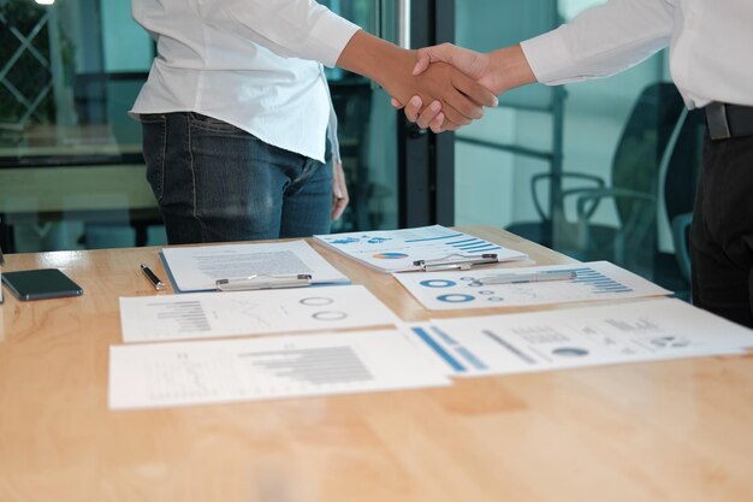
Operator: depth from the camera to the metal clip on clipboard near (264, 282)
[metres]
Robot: From where the picture was taken, the metal clip on clipboard near (264, 282) is about 1.97 metres away.
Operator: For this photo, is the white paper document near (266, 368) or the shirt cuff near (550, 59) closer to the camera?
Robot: In this photo, of the white paper document near (266, 368) and the shirt cuff near (550, 59), the one closer to the camera is the white paper document.
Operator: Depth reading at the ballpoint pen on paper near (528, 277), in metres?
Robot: The ballpoint pen on paper near (528, 277) appears at a camera distance of 1.99 metres.
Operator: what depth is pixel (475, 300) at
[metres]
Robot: Pixel (475, 300) has a depth from the camera of 1.90 metres.
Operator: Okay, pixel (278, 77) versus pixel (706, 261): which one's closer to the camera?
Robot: Of the two, pixel (278, 77) and pixel (706, 261), the one nearest the camera is pixel (706, 261).
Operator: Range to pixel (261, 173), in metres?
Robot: The distance from the camera to pixel (261, 173) comes out to 2.49 metres.
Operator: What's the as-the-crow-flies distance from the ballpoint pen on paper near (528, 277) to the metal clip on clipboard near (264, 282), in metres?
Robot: The actual distance between the ballpoint pen on paper near (528, 277) and the metal clip on clipboard near (264, 282) is close to 0.33 metres.
